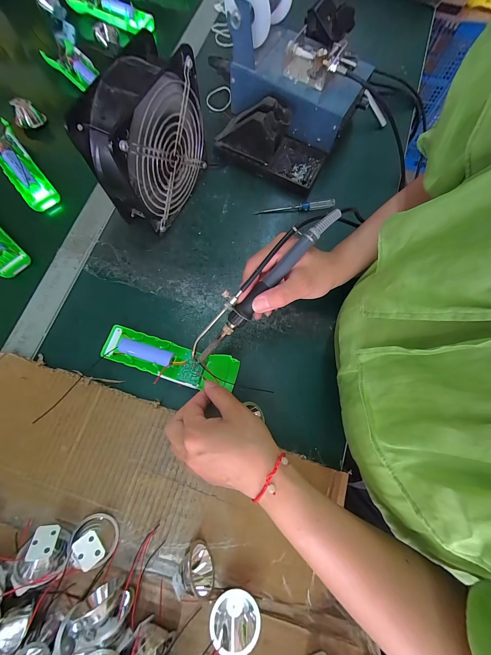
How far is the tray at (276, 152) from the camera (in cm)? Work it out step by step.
Edges: (231, 118), (322, 166)
Physical size across the line of sight ~ 15.2 cm
Apparent size = sqrt((322 - 231)**2 + (166 - 118)**2) = 103 px
Focal length ~ 250 px
Depth = focal length * physical size / apparent size = 250 * 15.2 / 103 = 36.9 cm
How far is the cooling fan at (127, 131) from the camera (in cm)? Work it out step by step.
Edges: (147, 30), (147, 221)
Physical size across the line of sight ~ 23.6 cm
Apparent size = 221 - 30 = 191 px
Depth = focal length * physical size / apparent size = 250 * 23.6 / 191 = 30.9 cm
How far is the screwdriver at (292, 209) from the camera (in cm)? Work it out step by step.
Edges: (254, 214), (335, 203)
Physical size across the line of sight ~ 12.2 cm
Apparent size = sqrt((335 - 254)**2 + (214 - 203)**2) = 82 px
Depth = focal length * physical size / apparent size = 250 * 12.2 / 82 = 37.2 cm
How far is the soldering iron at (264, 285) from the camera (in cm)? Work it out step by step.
Edges: (340, 209), (198, 360)
Physical size across the line of sight ~ 21.4 cm
Apparent size = sqrt((340 - 198)**2 + (360 - 209)**2) = 207 px
Depth = focal length * physical size / apparent size = 250 * 21.4 / 207 = 25.8 cm
